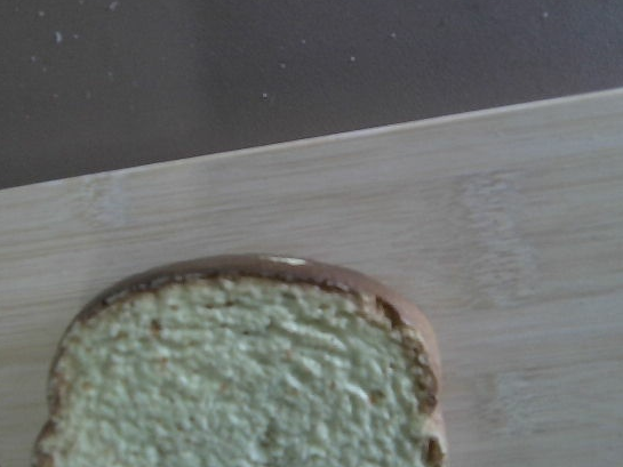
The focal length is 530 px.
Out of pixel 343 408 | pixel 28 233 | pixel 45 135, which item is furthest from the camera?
pixel 45 135

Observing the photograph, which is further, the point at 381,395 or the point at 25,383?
the point at 25,383

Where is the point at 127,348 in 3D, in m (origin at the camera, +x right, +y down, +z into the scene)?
(-0.046, 0.029, 0.133)

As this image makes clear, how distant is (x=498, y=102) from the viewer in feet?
0.529

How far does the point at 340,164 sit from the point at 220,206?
3.6 cm

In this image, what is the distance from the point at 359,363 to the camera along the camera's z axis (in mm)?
129

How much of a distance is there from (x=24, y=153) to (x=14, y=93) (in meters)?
0.020

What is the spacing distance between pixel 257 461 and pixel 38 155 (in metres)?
0.122

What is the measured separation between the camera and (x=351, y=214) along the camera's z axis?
147 mm

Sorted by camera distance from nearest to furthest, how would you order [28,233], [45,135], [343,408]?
[343,408] < [28,233] < [45,135]

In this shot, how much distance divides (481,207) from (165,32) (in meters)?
0.112

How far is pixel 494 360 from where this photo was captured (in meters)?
0.146

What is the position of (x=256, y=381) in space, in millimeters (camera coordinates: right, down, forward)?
(-14, 37, 130)

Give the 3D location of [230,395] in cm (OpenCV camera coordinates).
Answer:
(-2.0, 4.0, 13.0)

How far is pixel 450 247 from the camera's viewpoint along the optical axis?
145 millimetres

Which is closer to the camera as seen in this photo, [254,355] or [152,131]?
[254,355]

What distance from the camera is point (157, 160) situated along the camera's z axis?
0.173 metres

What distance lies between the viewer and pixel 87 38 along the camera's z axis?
0.566ft

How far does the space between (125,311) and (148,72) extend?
81 mm

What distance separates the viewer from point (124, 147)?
0.571 ft

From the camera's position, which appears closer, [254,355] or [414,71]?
[254,355]

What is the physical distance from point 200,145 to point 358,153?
0.180 ft

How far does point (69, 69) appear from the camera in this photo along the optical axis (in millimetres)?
174
